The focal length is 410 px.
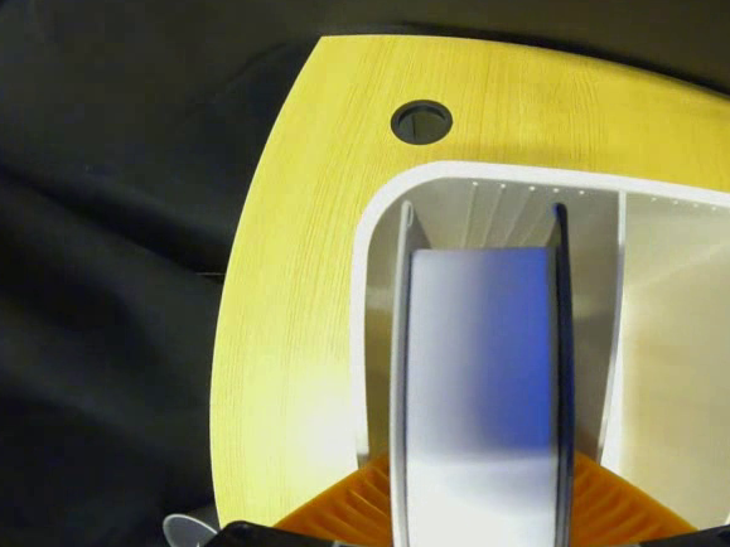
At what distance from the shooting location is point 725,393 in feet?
0.400

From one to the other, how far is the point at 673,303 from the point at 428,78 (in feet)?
0.906

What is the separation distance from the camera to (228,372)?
292 millimetres

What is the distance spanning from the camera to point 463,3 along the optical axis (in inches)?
10.05

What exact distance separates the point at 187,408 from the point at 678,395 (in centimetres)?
75.9

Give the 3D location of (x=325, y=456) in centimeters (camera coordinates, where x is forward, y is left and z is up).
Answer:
(26.8, 3.7, -14.8)

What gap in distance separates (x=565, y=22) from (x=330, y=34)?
0.217m

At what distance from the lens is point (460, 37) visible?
31.1 cm

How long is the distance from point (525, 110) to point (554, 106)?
0.088 ft

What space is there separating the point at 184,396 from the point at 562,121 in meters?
0.740

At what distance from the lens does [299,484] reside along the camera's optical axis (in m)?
0.267

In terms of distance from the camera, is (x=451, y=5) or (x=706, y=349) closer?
(x=706, y=349)

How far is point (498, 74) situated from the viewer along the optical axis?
0.297 metres

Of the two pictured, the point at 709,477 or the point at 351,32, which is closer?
the point at 709,477

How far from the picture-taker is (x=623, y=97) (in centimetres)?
27.5

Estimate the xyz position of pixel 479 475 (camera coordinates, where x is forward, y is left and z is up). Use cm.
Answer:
(7.6, -2.2, -5.1)

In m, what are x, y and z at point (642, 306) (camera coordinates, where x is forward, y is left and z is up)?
(0.210, -0.172, -0.024)

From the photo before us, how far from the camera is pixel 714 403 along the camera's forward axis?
12.8cm

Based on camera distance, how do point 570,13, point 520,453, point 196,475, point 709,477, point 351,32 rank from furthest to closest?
point 196,475 → point 351,32 → point 570,13 → point 709,477 → point 520,453

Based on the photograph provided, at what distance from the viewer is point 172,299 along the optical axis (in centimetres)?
59.9

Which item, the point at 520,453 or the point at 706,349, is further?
the point at 706,349

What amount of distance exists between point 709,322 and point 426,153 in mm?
235

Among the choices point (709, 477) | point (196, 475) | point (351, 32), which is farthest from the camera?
point (196, 475)
